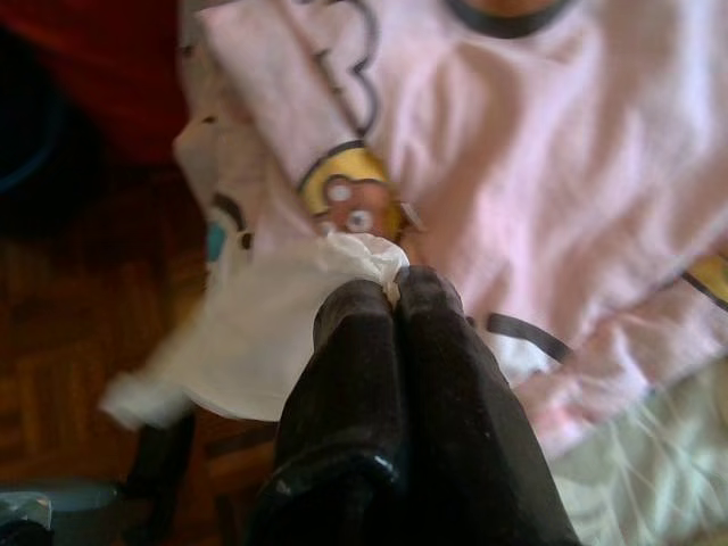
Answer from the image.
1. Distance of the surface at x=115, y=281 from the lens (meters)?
~0.784 m
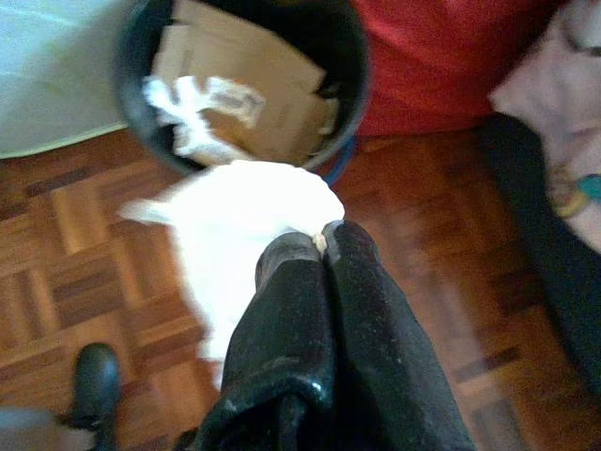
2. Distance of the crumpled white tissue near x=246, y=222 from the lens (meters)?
~0.109 m
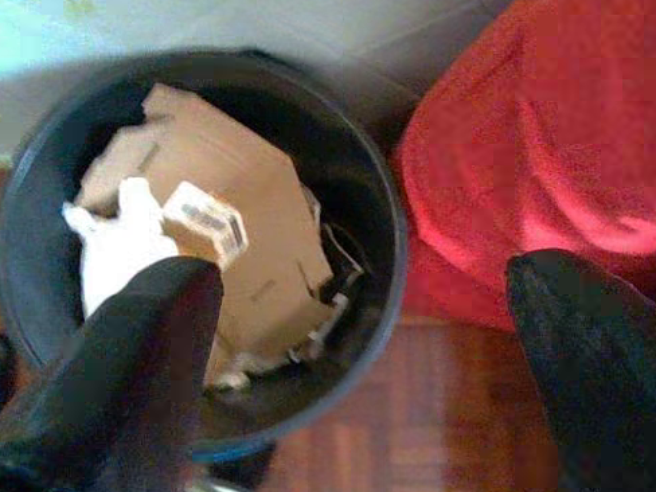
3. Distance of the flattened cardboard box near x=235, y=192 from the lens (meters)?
~0.483 m
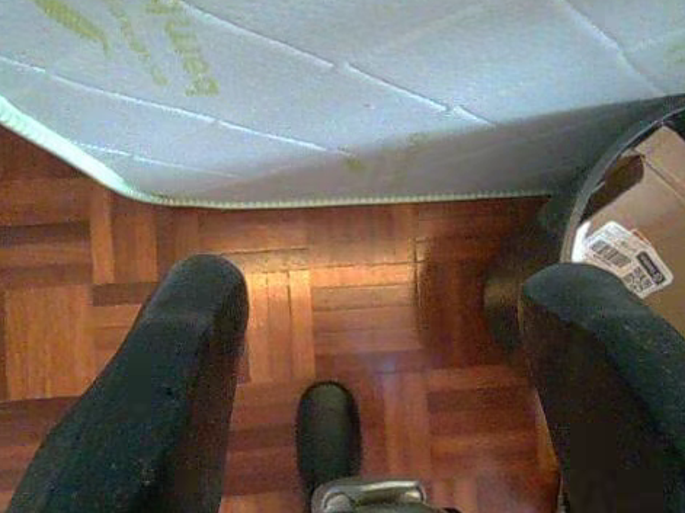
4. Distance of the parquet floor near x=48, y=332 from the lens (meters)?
~0.649 m
